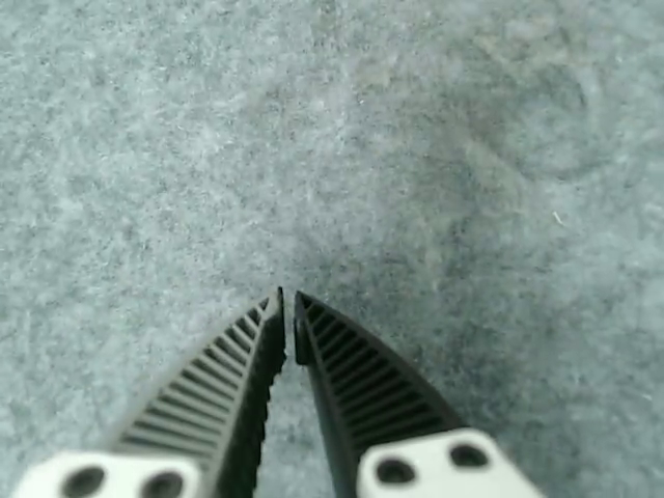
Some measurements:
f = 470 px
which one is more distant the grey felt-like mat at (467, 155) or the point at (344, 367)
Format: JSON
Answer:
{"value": "grey felt-like mat at (467, 155)"}
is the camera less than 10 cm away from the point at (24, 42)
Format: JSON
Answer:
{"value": false}
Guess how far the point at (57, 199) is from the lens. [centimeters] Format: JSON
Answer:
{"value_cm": 17.7}
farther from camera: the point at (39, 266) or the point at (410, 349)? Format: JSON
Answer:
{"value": "point at (39, 266)"}
